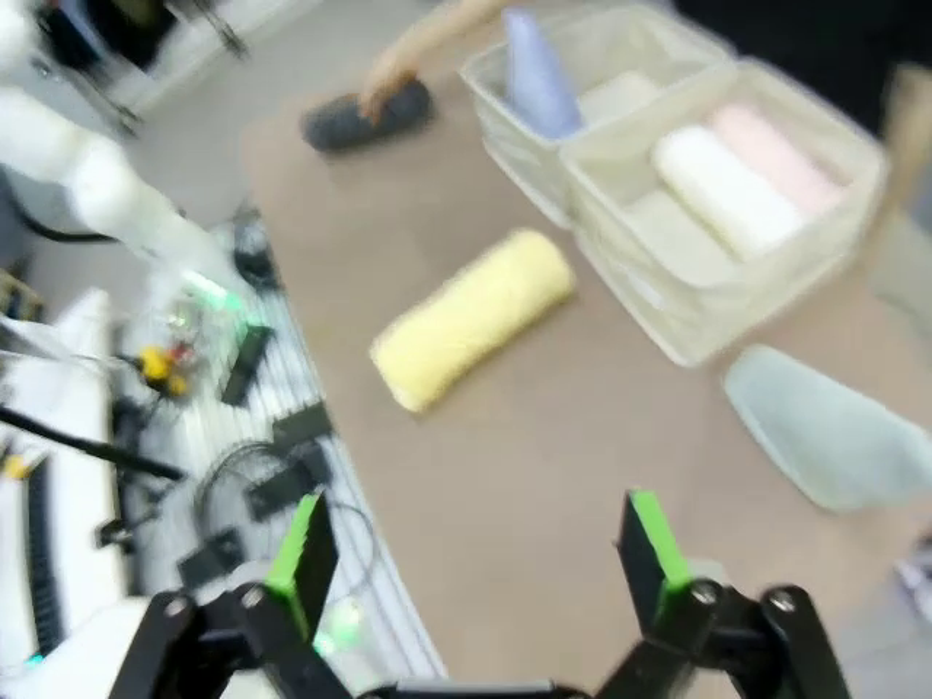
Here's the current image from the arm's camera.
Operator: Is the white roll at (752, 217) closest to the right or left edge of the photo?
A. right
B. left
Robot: A. right
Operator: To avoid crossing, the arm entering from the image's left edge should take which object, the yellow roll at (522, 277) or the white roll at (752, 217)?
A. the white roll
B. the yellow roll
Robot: B. the yellow roll
